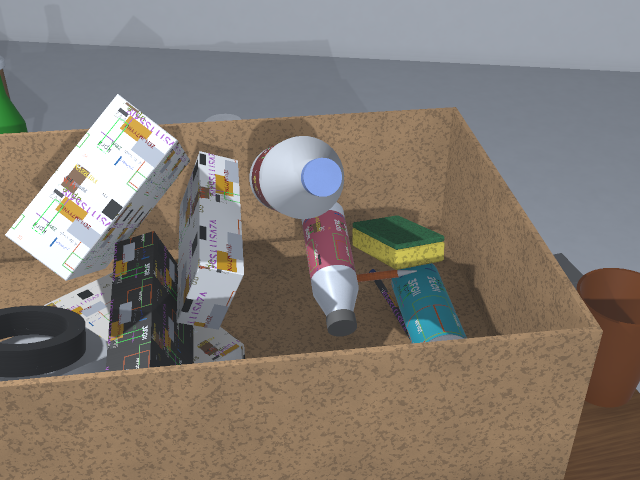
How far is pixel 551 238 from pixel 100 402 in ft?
6.824

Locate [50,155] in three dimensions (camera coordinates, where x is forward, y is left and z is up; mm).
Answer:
(874, 301, 94)

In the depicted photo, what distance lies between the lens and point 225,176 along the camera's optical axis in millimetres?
801

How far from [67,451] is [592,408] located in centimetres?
48.0

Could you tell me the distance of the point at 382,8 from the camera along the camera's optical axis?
354.5 cm

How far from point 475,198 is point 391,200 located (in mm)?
143

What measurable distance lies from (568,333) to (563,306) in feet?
0.198

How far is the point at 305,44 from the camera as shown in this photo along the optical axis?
3.690 meters

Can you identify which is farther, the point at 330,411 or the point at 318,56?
the point at 318,56

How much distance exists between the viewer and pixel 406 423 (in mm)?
615

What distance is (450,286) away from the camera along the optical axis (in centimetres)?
90.4

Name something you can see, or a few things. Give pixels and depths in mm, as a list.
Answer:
- box (209,242): 720 mm
- pen (390,302): 869 mm

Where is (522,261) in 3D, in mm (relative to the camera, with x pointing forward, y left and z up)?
(725, -187, -20)

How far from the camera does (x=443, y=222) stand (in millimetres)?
986

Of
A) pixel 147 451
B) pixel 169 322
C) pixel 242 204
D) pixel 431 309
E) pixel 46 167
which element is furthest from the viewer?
pixel 242 204

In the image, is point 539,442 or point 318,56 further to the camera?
point 318,56

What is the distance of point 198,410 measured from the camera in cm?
57.7

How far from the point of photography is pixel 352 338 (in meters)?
0.830
